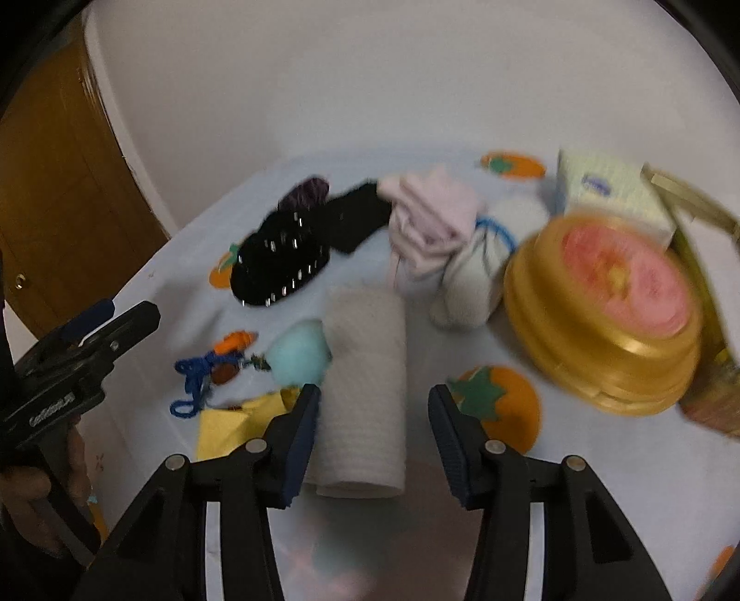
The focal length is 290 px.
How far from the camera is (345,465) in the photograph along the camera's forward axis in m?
0.092

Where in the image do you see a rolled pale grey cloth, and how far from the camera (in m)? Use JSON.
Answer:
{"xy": [366, 351], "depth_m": 0.125}

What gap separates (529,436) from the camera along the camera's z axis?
108 millimetres

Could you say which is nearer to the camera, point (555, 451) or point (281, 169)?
point (555, 451)

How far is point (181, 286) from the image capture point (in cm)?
25.6

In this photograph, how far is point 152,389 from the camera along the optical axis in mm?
174

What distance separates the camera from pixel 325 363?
139mm

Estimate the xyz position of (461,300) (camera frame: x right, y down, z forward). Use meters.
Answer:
(0.052, -0.011, 0.152)

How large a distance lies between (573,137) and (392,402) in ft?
1.283

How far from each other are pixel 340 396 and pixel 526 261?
10.0cm

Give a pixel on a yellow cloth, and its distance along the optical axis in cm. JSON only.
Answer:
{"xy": [232, 426], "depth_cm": 12.5}

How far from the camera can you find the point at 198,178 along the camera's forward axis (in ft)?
2.356

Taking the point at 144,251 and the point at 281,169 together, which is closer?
the point at 281,169

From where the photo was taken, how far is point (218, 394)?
0.522ft

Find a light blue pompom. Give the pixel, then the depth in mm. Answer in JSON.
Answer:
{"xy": [299, 355], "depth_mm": 142}

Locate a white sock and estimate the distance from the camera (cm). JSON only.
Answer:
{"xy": [477, 277], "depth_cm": 15.0}

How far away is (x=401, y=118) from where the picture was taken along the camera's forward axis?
1.160 feet

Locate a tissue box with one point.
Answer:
(610, 194)

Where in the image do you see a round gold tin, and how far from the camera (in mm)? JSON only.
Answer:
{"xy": [610, 299], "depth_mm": 81}

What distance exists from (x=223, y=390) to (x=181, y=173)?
97.9cm

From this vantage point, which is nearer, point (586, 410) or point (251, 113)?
point (586, 410)

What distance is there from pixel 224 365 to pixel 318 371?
0.079 metres

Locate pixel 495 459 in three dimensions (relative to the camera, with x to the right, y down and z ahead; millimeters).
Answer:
(36, 39, 67)
